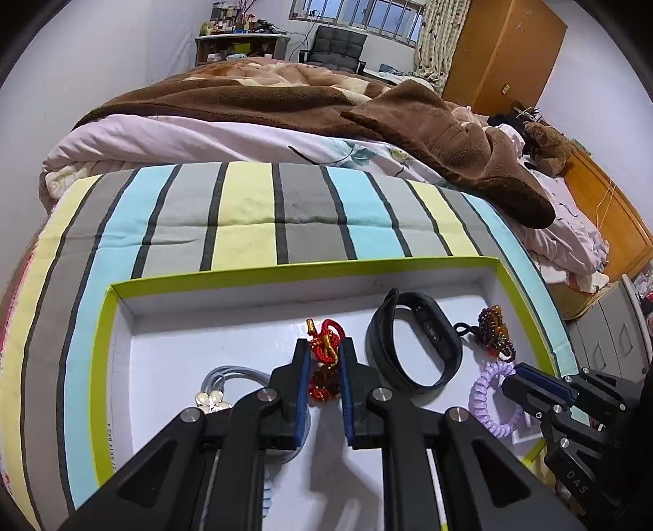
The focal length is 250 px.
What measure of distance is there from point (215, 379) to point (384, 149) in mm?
441

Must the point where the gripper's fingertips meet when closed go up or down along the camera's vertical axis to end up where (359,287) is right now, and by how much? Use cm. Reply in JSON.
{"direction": "up", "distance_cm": 3.1}

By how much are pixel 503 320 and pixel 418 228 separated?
117mm

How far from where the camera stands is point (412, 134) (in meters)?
0.44

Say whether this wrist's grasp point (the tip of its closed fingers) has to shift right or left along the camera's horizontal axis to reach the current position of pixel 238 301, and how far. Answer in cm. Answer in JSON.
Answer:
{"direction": "left", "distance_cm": 4.5}

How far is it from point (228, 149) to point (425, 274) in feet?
1.13

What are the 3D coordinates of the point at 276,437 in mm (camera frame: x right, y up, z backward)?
(-14, -46, -63)

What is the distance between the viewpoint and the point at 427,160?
1.334 ft

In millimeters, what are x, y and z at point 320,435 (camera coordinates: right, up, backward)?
(-1, -76, -108)

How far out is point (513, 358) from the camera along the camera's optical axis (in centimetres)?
13.6

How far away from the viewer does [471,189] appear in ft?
1.27

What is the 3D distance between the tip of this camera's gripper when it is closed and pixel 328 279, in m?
0.04

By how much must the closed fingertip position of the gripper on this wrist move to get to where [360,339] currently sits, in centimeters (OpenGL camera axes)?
(2.2, 0.1, -1.3)

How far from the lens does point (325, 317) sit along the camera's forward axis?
0.483 ft

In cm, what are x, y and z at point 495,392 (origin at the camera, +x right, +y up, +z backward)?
(12.7, -8.1, -13.8)

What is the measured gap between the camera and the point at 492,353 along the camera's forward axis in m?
0.15

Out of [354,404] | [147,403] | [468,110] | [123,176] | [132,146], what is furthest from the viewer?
[468,110]

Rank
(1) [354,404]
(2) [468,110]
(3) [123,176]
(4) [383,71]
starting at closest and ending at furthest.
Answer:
(1) [354,404]
(3) [123,176]
(2) [468,110]
(4) [383,71]

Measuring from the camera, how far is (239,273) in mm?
119

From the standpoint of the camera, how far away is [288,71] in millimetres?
722

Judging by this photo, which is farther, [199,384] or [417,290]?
[417,290]

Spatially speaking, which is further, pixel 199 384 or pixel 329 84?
pixel 329 84

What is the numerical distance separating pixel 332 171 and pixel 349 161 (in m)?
0.15

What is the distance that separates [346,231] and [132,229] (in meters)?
0.17

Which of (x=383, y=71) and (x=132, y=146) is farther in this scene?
(x=383, y=71)

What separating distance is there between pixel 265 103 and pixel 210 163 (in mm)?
356

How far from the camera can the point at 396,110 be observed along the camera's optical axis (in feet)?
1.58
